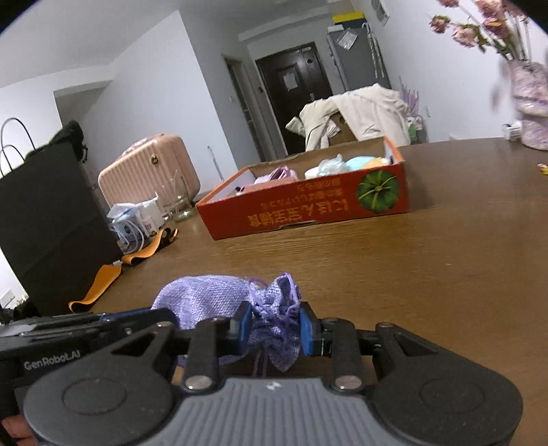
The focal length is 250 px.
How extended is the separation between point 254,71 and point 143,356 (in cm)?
509.9

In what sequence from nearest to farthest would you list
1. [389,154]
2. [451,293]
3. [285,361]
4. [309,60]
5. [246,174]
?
[285,361] → [451,293] → [389,154] → [246,174] → [309,60]

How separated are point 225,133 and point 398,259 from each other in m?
2.915

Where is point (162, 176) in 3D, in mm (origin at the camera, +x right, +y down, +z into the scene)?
(-321, -204, 663)

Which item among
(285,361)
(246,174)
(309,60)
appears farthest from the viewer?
(309,60)

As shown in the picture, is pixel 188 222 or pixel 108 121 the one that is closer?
pixel 188 222

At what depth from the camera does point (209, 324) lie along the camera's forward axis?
9.1cm

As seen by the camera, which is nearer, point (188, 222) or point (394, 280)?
point (394, 280)

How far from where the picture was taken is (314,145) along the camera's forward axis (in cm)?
112.8

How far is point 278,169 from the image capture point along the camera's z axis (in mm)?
475

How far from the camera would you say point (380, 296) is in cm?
21.1

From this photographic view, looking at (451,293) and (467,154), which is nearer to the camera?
(451,293)

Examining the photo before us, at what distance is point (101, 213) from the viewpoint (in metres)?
0.482

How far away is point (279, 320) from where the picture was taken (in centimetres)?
12.6

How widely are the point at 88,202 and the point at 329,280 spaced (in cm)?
52.5

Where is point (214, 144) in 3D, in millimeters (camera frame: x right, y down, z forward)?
(-710, -1216, 2769)

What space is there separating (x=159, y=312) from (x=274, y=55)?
507.7 centimetres

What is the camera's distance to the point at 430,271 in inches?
8.26

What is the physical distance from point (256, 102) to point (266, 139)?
26.98 inches

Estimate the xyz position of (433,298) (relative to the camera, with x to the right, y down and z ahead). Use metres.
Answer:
(0.134, 0.043, 0.183)

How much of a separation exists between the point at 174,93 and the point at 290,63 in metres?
2.490

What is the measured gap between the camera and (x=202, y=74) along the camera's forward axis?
7.648 ft

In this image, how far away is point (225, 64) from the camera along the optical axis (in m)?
2.882
